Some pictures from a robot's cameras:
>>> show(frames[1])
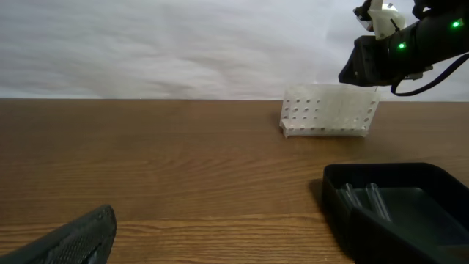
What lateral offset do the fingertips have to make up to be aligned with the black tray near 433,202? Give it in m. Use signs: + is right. 0.285
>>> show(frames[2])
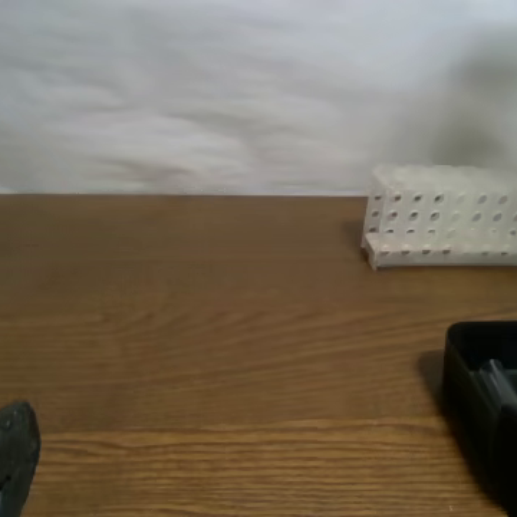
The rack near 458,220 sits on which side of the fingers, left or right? right
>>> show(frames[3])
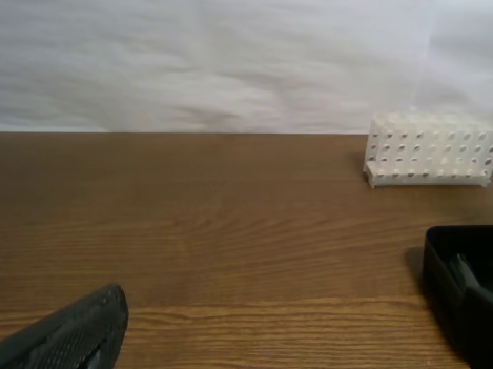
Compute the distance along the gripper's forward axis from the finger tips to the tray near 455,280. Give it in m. 0.152
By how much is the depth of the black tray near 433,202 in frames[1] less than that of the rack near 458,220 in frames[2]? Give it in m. 0.125
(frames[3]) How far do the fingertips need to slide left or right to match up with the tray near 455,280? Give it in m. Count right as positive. 0.127
